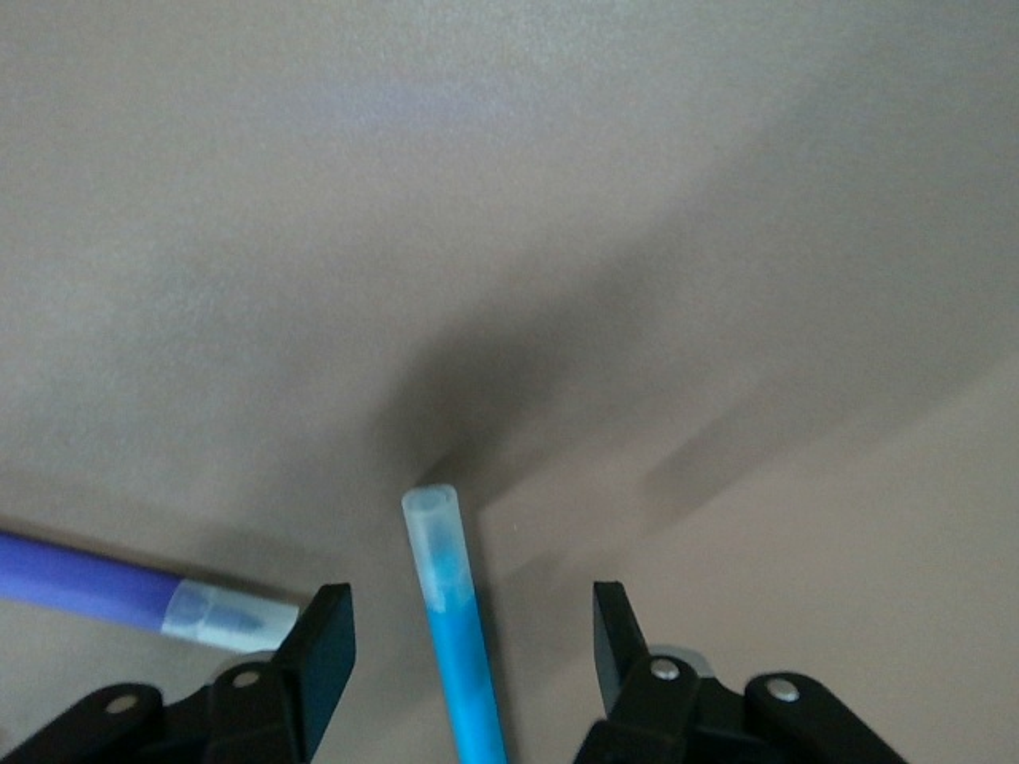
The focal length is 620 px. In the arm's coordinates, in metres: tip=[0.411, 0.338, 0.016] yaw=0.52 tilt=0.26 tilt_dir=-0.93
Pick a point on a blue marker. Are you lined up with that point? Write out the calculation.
Blue marker: pixel (430, 508)
Where the gripper would land: (473, 561)
Gap right in the image ≈ -0.012 m
Gap up in the image ≈ 0.018 m
Image right, in the arm's axes = (cos(yaw), sin(yaw)) = (cos(0.52), sin(0.52)) = (0.868, 0.497)
Image up, in the arm's axes = (-sin(yaw), cos(yaw)) = (-0.497, 0.868)
Move = gap right * image right + gap up * image up = -0.012 * (0.868, 0.497) + 0.018 * (-0.497, 0.868) = (-0.019, 0.010) m
New position = tip + move = (0.411, 0.338) + (-0.019, 0.010) = (0.392, 0.348) m
Distance to move = sqrt((-0.019)^2 + 0.010^2) = 0.021 m
Lined up (within 0.02 m)? 0.021 >= 0.02, so no
